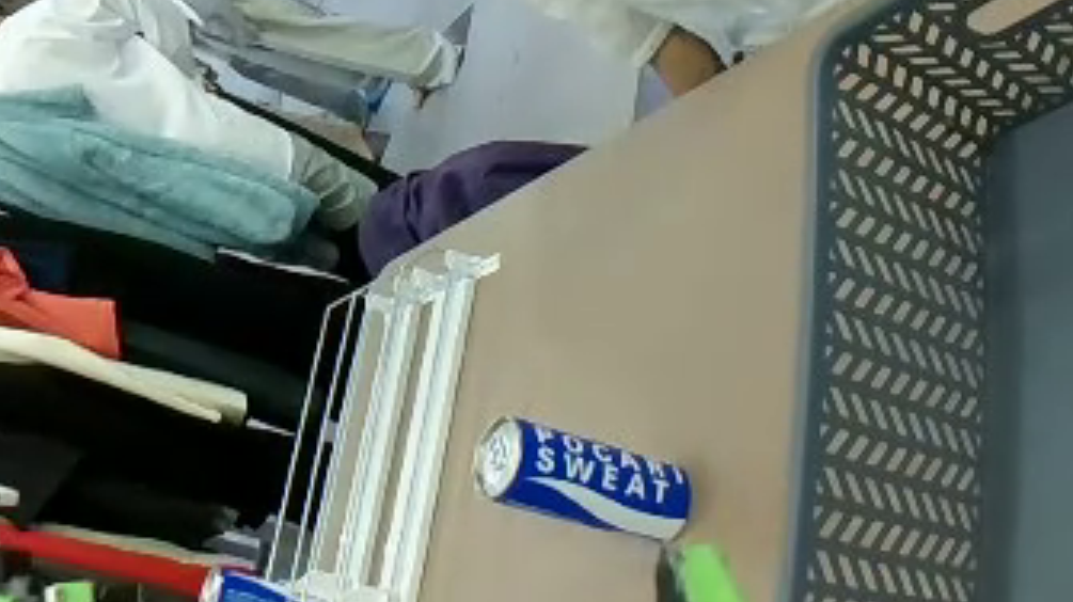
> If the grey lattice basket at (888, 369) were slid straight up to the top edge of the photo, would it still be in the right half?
yes
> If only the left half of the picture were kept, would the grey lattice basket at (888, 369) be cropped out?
yes
